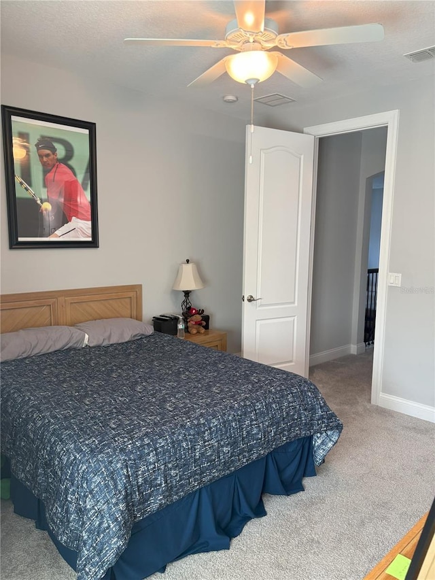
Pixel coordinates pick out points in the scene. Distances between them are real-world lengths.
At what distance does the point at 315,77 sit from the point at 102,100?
178cm

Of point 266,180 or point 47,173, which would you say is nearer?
point 47,173

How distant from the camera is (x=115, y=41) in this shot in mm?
2695

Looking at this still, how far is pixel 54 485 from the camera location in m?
1.78

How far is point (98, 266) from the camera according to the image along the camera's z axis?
3578 millimetres

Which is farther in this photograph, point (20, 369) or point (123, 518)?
point (20, 369)

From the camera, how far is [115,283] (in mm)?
3697

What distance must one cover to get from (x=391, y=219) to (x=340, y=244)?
1596 mm

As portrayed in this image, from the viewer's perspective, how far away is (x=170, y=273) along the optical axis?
4.09 meters

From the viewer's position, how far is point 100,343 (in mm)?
3158

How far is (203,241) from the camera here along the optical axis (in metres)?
4.36

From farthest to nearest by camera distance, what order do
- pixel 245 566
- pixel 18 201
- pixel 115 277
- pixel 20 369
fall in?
pixel 115 277 > pixel 18 201 > pixel 20 369 > pixel 245 566

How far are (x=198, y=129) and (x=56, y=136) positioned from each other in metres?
1.45

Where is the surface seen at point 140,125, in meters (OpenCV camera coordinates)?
(-0.67, -1.42, 3.73)

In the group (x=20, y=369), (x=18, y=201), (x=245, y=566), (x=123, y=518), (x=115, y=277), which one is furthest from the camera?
(x=115, y=277)

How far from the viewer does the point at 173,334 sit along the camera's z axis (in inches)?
150

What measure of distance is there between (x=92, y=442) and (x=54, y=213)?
206 centimetres

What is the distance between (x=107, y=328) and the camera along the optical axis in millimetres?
3270

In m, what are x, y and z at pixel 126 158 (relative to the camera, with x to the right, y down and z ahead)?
(-0.77, -1.11, 3.66)

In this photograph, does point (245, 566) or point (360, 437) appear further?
point (360, 437)

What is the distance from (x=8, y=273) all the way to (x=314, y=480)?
2480 millimetres

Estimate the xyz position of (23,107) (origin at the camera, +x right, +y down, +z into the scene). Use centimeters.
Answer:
(-137, -129, 306)

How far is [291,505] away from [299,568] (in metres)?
0.47
